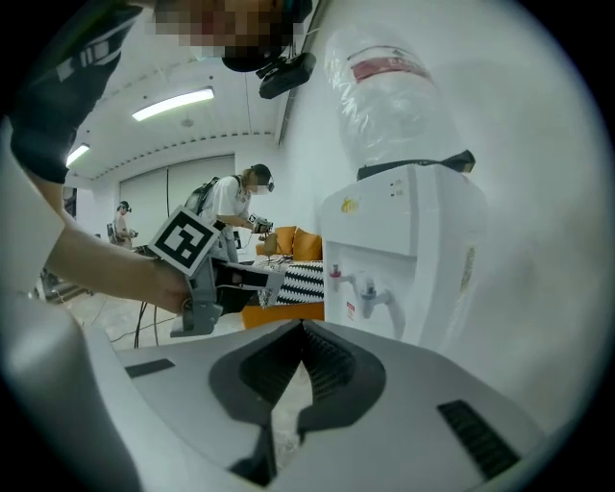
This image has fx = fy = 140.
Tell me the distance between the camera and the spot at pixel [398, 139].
approx. 7.4 in
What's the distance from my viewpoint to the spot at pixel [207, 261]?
approx. 6.0 in
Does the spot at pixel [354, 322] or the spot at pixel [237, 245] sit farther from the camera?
the spot at pixel [237, 245]
